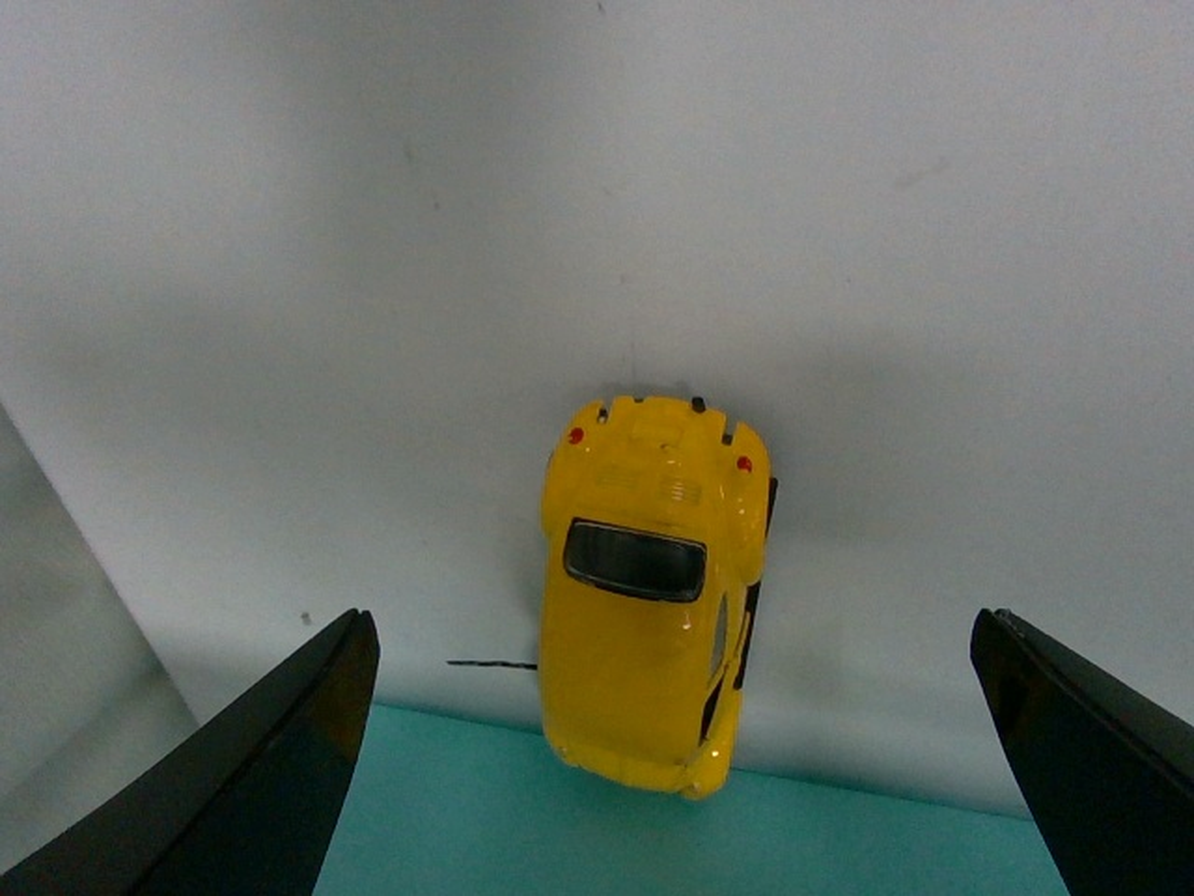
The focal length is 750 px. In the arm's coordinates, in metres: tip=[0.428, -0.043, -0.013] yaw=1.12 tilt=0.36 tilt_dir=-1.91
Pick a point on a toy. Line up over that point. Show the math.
Toy: pixel (657, 493)
Spot straight below the gripper: (724, 468)
Gap right in the image ≈ -0.011 m
Gap up in the image ≈ -0.004 m
Image right, in the arm's axes = (cos(yaw), sin(yaw)) = (cos(1.12), sin(1.12)) = (0.436, 0.900)
Image up, in the arm's axes = (-sin(yaw), cos(yaw)) = (-0.900, 0.436)
Move = gap right · image right + gap up · image up = -0.011 · (0.436, 0.900) + (-0.004) · (-0.900, 0.436) = (-0.001, -0.012) m
Target = tip + move = (0.428, -0.043) + (-0.001, -0.012) = (0.427, -0.055) m
Distance to move = √((-0.001)² + (-0.012)²) = 0.012 m
Lined up before moving (within 0.02 m)? 0.012 < 0.02, so yes
